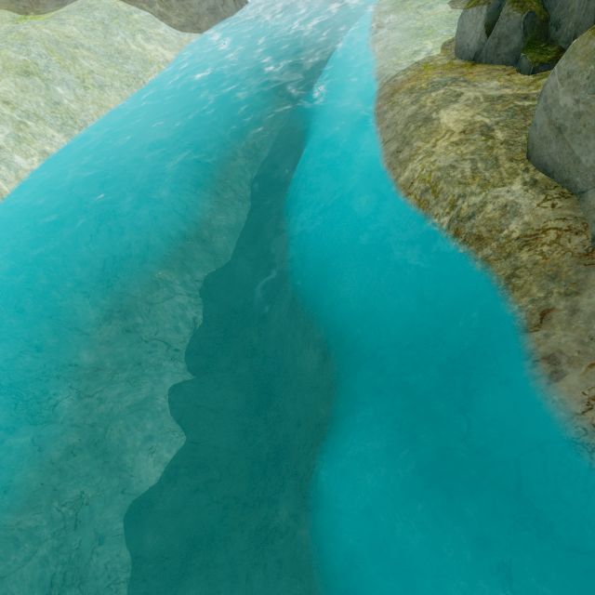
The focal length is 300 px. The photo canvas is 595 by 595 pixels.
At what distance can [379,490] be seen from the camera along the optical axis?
6.84 meters

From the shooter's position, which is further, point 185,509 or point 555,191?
point 185,509

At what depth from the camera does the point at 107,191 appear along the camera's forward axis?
1614 cm

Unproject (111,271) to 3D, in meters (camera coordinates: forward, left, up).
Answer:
(14.91, 9.34, 1.33)

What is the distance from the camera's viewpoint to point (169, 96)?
1909 centimetres

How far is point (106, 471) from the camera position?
38.0ft

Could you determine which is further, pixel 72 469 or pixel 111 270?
pixel 111 270

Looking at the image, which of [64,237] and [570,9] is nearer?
[570,9]

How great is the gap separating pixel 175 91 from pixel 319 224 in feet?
51.3

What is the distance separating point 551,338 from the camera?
18.7 feet

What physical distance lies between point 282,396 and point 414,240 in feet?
34.1

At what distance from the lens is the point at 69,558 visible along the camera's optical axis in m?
10.5

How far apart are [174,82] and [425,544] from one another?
1011 inches

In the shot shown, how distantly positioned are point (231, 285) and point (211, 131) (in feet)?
34.4

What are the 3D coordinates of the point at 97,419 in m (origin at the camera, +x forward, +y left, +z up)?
(12.16, 8.19, -5.00)

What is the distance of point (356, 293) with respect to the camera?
1020cm

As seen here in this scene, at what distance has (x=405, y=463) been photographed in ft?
22.9

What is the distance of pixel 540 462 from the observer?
17.8ft

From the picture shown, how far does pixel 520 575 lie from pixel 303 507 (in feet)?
18.7

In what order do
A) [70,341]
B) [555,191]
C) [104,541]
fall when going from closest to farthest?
[555,191] → [104,541] → [70,341]

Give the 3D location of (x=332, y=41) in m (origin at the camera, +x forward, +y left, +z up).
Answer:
(27.05, -3.17, 23.29)

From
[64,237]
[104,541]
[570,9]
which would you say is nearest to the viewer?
[570,9]

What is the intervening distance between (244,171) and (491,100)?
15.7 m
